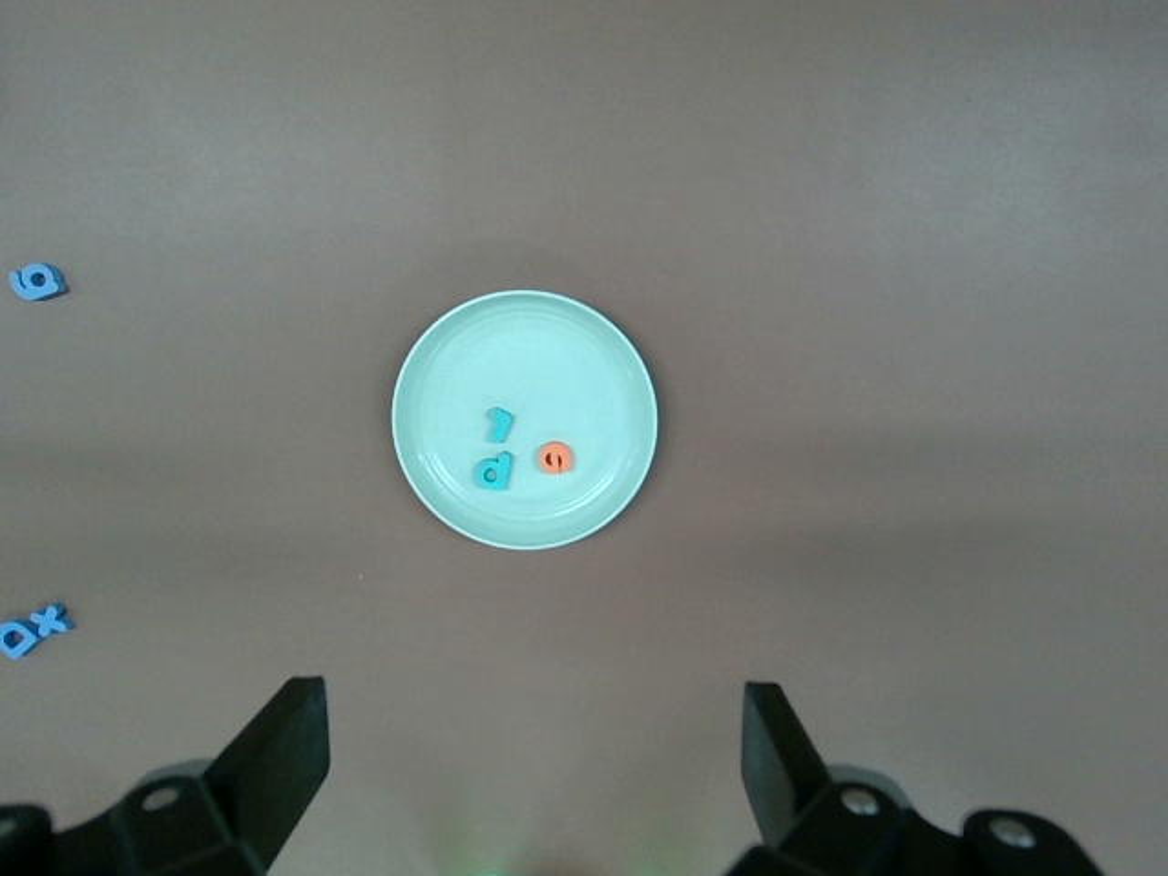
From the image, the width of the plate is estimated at 19.8 centimetres.
